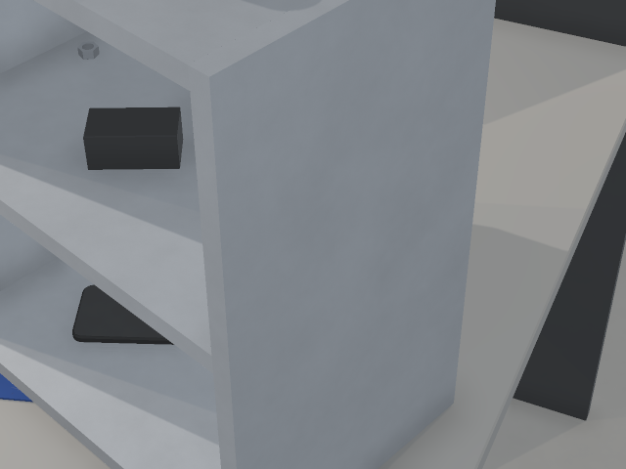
The distance separating the box at (133, 138) and the nut at (88, 50) is roughly 174 millimetres.
The straight-line distance between the point at (61, 360) and the point at (573, 199) is 574 millimetres.
Seen from the camera, the nut at (88, 50) lies at a depth of 1103 millimetres.
The z-distance from the camera to the box at (133, 138) is 966 millimetres.
In this photo, of the point at (105, 399) and the point at (36, 203), the more distant one is the point at (105, 399).
